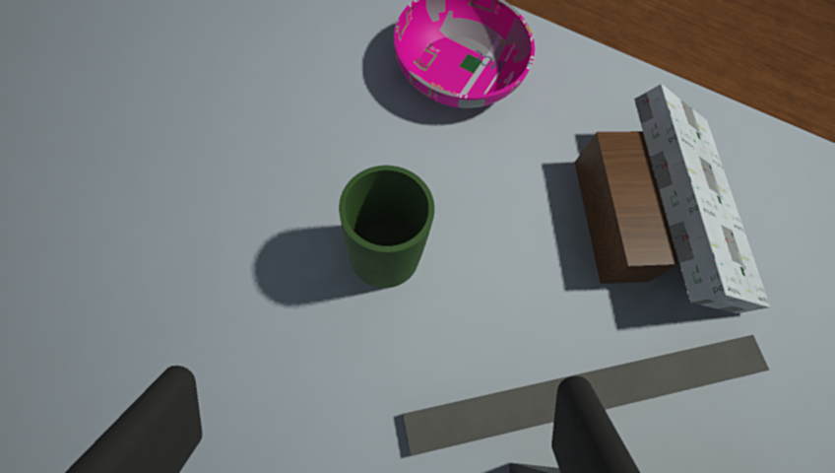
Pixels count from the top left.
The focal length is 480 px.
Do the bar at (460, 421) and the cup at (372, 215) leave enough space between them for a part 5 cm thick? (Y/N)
Y

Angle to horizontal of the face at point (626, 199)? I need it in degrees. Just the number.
0

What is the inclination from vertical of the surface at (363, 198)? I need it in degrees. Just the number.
1

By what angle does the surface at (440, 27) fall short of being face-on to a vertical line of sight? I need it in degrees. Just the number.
38

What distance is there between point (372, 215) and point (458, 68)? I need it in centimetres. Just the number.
17

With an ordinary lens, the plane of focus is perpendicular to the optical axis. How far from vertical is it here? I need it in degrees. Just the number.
68

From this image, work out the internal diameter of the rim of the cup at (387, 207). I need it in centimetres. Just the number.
5

